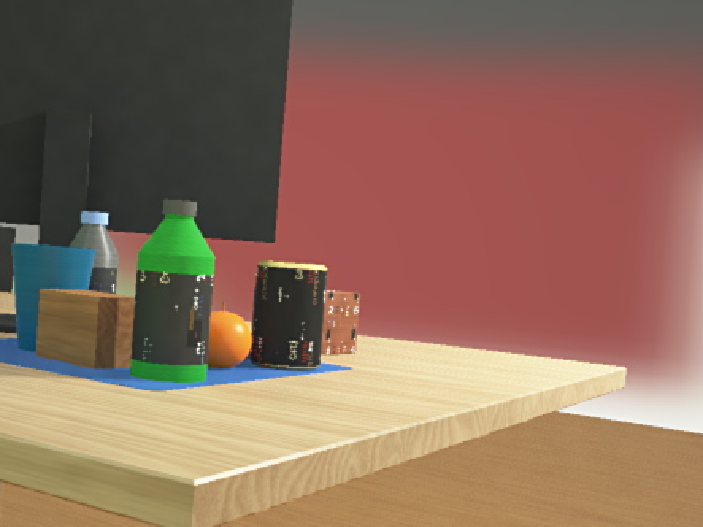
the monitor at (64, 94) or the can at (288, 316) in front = the can
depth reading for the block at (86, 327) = 33.6 in
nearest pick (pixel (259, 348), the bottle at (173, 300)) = the bottle at (173, 300)
